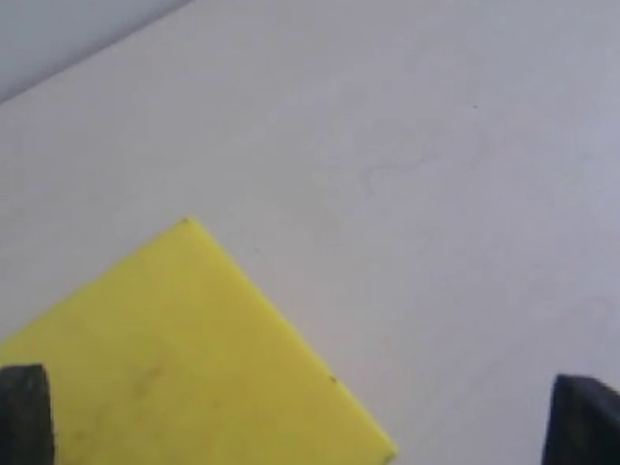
Given the point at (x=205, y=238) and the point at (x=456, y=166), the farther one from the lens is the point at (x=456, y=166).
The point at (x=131, y=301) has a depth from the camera of 13.8cm.
The distance between the lens and the point at (x=499, y=267) is 21.8cm.
Seen from the camera, the point at (x=115, y=98) lies at a depth of 22.8cm.
The z-distance from the camera to the point at (x=336, y=104) is 23.7cm.
The point at (x=199, y=2) is at a depth of 24.8cm.
